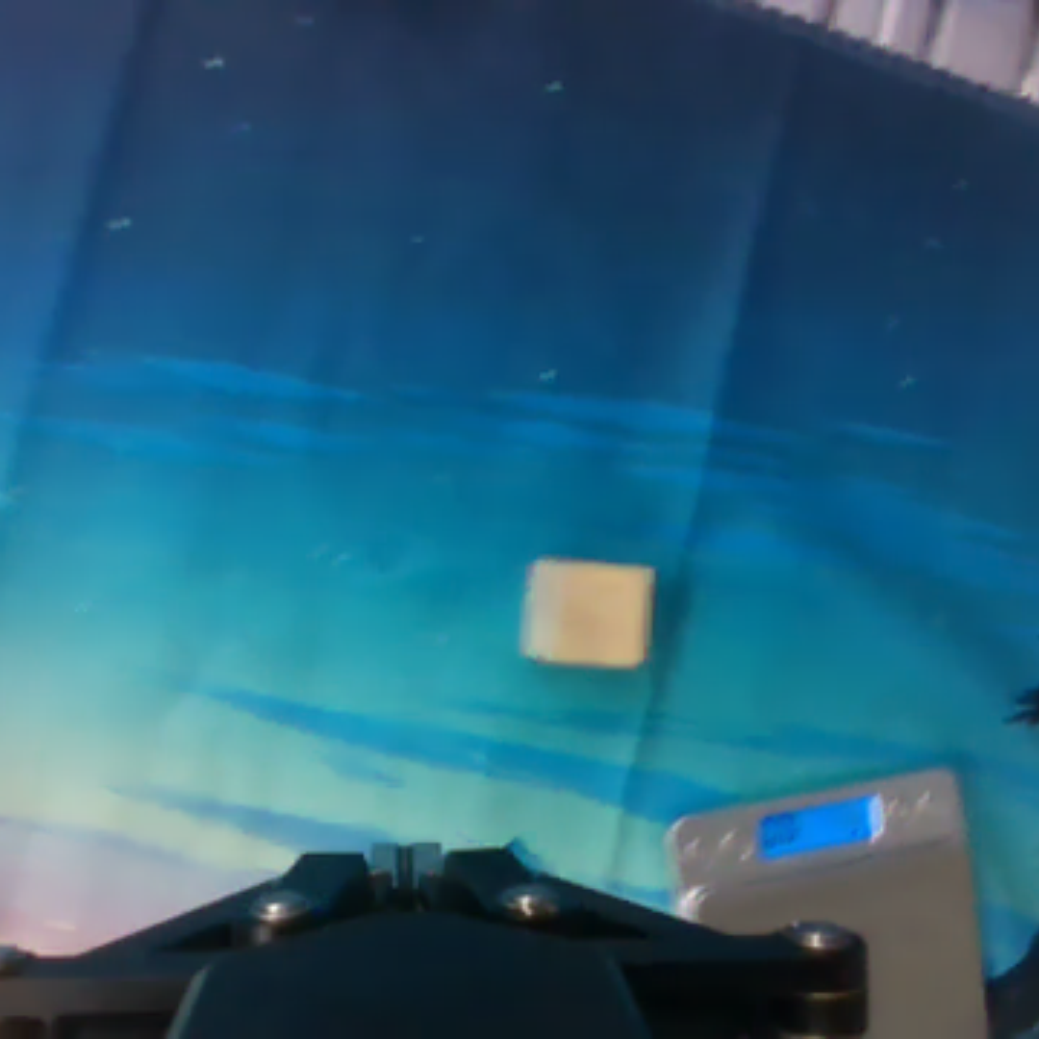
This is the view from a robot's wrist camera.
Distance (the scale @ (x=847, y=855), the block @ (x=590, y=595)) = 5 in
